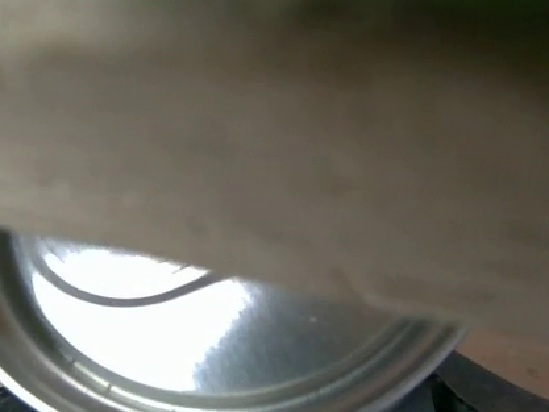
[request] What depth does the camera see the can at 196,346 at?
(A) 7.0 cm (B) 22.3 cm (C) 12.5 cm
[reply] (A)
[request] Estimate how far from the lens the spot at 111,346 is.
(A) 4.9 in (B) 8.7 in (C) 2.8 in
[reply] (C)
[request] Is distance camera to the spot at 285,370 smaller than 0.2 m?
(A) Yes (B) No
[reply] (A)
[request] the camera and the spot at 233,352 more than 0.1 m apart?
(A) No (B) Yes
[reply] (A)
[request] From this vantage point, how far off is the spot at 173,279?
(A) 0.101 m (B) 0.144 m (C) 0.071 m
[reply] (C)
